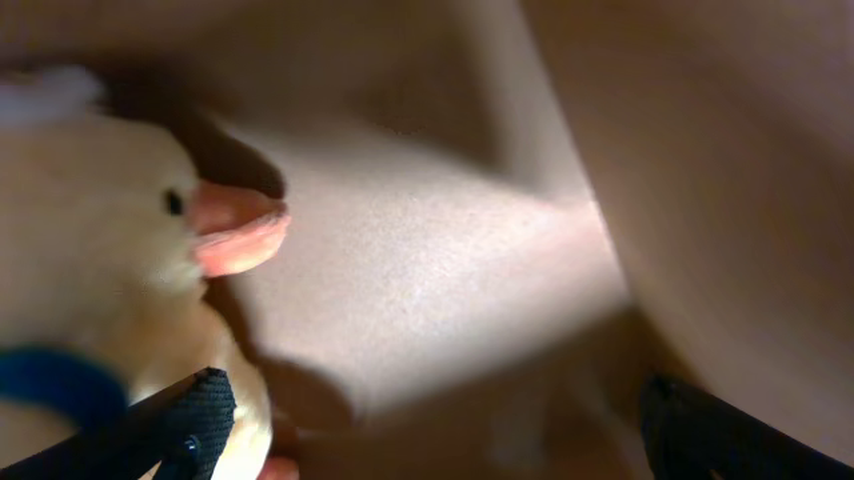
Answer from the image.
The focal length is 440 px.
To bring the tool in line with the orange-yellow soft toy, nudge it left.
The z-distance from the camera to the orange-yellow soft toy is 8.2 centimetres.
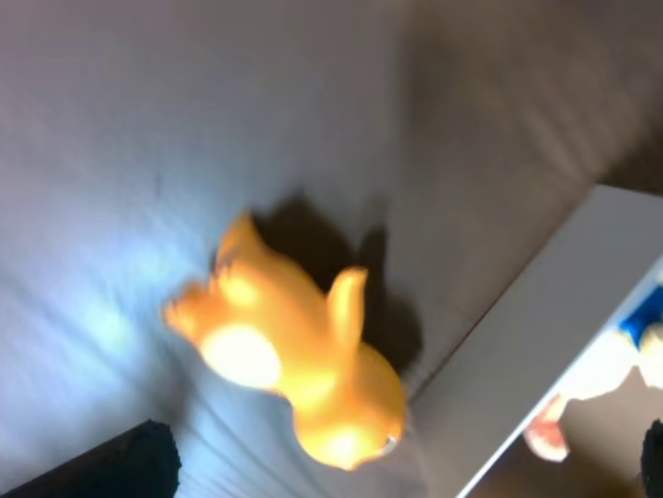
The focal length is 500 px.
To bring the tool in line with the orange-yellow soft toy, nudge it left.
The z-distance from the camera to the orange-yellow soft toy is 23.1 centimetres.
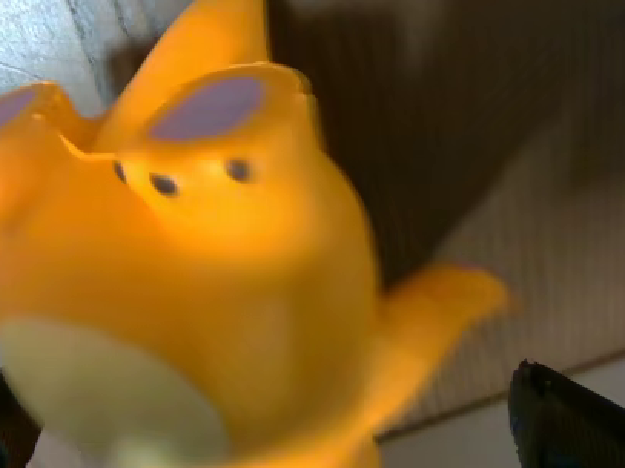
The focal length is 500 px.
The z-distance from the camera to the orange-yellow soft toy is 6.5 centimetres.
